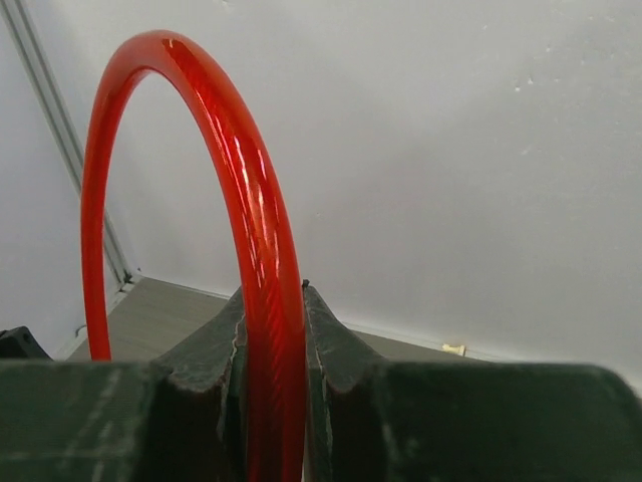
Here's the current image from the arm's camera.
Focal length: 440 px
### which of the spot at (236, 435) and the spot at (356, 281) does the camera see from farther away
A. the spot at (236, 435)
B. the spot at (356, 281)
B. the spot at (356, 281)

### What's the depth of the spot at (179, 174) in this frame?
A. 77 cm
B. 11 cm
C. 40 cm
D. 21 cm
A. 77 cm

### Which object has the greater depth, the spot at (305, 81) or the spot at (31, 293)?
A. the spot at (305, 81)
B. the spot at (31, 293)
B. the spot at (31, 293)

### Depth order question: does the spot at (451, 266) come after the spot at (551, 70) going away from the camera?
A. No
B. Yes
B. Yes

